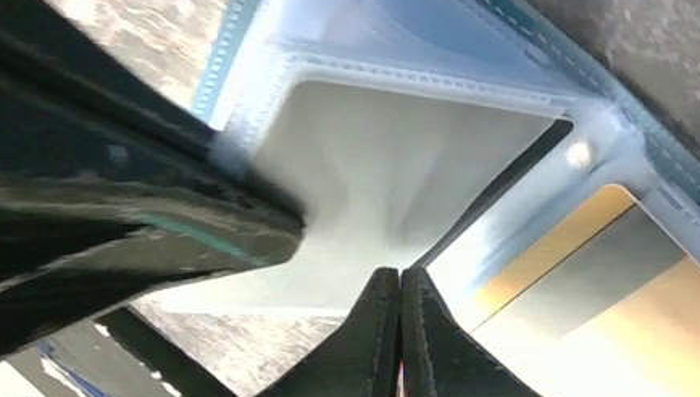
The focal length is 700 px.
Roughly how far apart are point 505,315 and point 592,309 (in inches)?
0.82

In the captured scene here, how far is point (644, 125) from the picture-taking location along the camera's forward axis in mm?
121

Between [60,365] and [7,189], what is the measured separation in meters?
0.316

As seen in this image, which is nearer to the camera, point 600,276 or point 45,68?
point 45,68

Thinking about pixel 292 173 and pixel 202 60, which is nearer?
pixel 292 173

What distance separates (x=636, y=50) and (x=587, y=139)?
0.062ft

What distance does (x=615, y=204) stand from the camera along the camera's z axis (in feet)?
0.424

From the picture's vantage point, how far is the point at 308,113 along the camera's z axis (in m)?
0.117

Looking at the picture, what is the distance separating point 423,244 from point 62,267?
75mm

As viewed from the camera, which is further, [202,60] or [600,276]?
[202,60]

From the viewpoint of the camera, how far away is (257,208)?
124mm

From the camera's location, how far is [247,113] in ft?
0.384

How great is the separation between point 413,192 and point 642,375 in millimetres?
63

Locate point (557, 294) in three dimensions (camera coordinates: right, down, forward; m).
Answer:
(0.044, 0.020, 0.145)

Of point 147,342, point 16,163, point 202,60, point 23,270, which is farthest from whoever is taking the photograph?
point 147,342

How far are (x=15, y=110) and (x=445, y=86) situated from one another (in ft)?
0.214

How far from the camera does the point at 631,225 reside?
5.08 inches

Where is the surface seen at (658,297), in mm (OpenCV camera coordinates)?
(61, 20, 133)

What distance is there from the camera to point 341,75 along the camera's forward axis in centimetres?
11.3

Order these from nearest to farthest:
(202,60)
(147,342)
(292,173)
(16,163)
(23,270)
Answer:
(16,163) → (23,270) → (292,173) → (202,60) → (147,342)

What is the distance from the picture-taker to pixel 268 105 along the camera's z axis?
11.5cm

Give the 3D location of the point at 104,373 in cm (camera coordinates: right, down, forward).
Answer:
(-11.6, 8.3, 34.0)

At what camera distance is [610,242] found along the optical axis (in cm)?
13.3
